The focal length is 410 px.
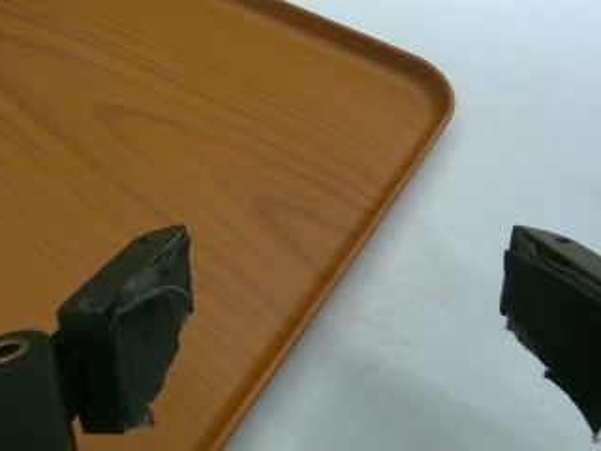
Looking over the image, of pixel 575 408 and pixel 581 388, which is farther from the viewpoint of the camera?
pixel 575 408

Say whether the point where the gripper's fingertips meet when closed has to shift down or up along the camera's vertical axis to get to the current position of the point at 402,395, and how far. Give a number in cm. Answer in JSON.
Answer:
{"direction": "down", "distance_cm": 4.9}

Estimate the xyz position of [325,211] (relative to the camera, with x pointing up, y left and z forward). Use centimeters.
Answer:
(0.6, -1.1, 17.4)

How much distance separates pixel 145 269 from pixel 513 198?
16.5cm

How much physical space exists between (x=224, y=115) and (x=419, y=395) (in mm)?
151

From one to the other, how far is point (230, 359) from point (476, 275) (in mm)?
101

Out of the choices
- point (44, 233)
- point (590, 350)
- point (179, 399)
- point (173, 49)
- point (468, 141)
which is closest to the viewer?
point (590, 350)

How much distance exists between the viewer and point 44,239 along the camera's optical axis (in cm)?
16.4

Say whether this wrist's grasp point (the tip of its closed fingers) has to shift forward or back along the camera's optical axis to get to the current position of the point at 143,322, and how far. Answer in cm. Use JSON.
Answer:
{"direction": "back", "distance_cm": 3.6}

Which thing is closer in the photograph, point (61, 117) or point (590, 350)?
point (590, 350)

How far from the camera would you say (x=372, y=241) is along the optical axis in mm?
168

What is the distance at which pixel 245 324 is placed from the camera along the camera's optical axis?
0.483ft

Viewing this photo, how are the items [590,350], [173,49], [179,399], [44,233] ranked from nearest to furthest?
[590,350] < [179,399] < [44,233] < [173,49]

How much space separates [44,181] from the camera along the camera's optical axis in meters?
0.18

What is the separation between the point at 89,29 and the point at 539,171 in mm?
257

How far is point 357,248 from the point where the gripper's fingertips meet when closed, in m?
0.04

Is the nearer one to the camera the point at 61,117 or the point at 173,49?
the point at 61,117

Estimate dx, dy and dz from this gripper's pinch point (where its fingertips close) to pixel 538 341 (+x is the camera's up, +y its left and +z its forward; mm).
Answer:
(-16, -39, -27)

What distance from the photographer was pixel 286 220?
0.17 m

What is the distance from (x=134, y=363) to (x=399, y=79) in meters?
0.20

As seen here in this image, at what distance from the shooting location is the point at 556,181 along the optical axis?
18.8cm

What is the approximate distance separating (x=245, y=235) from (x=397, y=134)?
9.1 cm

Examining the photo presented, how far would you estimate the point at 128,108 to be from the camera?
0.671ft

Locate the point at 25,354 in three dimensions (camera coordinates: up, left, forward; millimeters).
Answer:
(-20, 43, 64)

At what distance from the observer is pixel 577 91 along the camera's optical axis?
223mm

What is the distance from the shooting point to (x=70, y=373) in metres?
0.07

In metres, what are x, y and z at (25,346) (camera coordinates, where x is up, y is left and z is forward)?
(-0.019, 0.044, 0.066)
